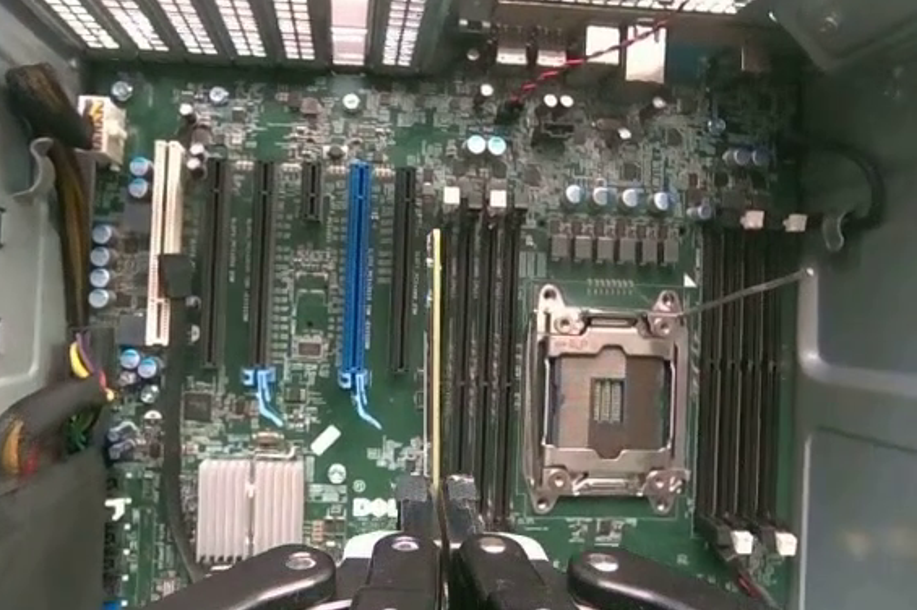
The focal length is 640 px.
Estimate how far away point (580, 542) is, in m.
0.290
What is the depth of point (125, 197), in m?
0.278
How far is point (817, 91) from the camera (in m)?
0.292
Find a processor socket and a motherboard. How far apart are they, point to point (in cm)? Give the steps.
Processor socket: pixel (604, 370), depth ~ 28.9 cm
Motherboard: pixel (453, 271), depth ~ 28.6 cm
Offset across the image ~ 8.2 cm
Depth offset = 28.9 - 28.6 = 0.3 cm
Total distance = sqrt(offset across the image**2 + depth offset**2) = sqrt(8.2**2 + 0.3**2) = 8.2 cm
